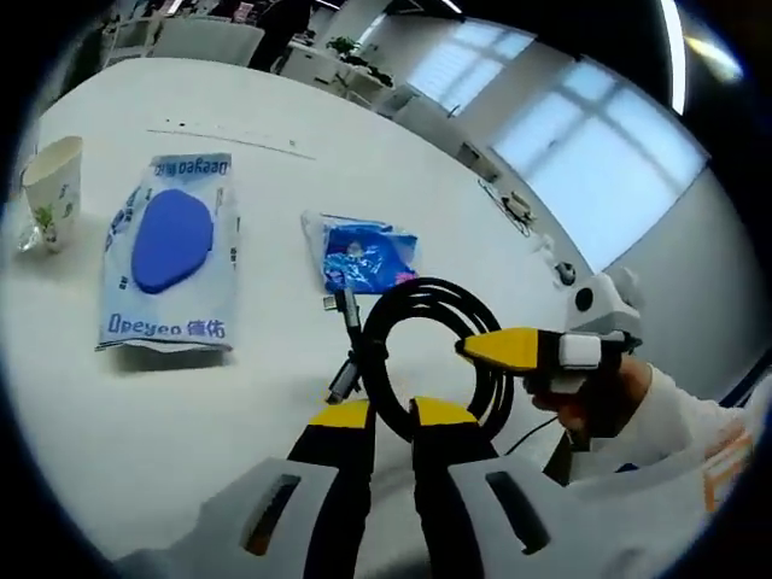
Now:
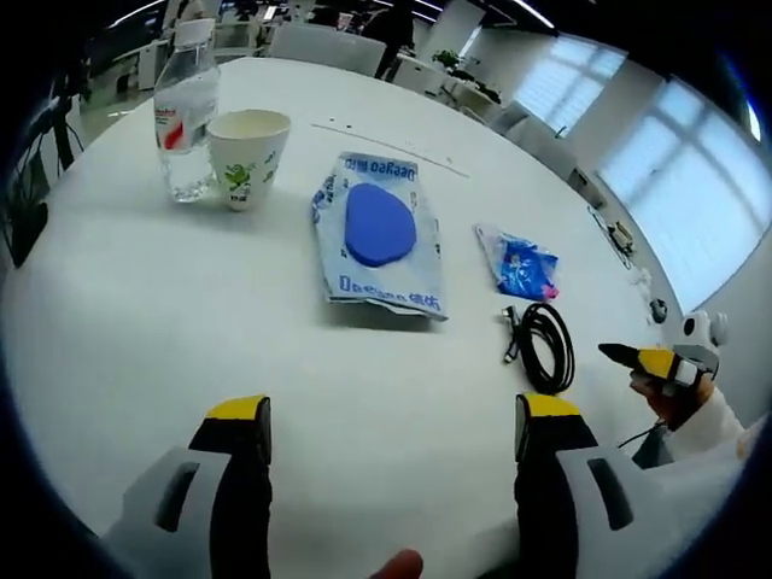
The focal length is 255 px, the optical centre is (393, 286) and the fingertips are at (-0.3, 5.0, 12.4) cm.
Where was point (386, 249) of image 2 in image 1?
[169, 268]
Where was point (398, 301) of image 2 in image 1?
[170, 335]
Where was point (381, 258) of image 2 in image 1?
[162, 282]
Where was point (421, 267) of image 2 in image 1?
[210, 282]
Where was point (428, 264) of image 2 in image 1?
[220, 277]
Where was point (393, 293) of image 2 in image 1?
[168, 326]
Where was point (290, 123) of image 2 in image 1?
[81, 146]
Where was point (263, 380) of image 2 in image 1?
out of view
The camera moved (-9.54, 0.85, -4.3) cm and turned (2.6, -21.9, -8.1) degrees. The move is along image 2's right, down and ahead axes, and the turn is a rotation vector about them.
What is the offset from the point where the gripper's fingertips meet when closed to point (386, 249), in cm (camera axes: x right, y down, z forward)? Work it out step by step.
Same point in image 1: (169, 268)
Lens distortion: too large to triangulate
Depth ≈ 22.9 cm
Right of the camera = (x − centre x) × depth ÷ focal length = (386 − 393) × 22.9 ÷ 255 = -0.6 cm
Down from the camera = (y − centre y) × depth ÷ focal length = (249 − 286) × 22.9 ÷ 255 = -3.3 cm
Offset = (right, down, depth) − fingertips = (-0.6, -3.3, 22.9) − (-0.3, 5.0, 12.4) = (-0.3, -8.3, 10.5) cm
If I closed now, would that point be between the fingertips? no
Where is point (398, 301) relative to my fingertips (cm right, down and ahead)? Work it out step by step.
Same point in image 1: (170, 335)
Lens distortion: too large to triangulate
Depth ≈ 19.6 cm
Right of the camera = (x − centre x) × depth ÷ focal length = (398 − 393) × 19.6 ÷ 255 = 0.4 cm
Down from the camera = (y − centre y) × depth ÷ focal length = (301 − 286) × 19.6 ÷ 255 = 1.2 cm
Offset = (right, down, depth) − fingertips = (0.4, 1.2, 19.6) − (-0.3, 5.0, 12.4) = (0.7, -3.8, 7.2) cm
If I closed now, would that point be between the fingertips? no
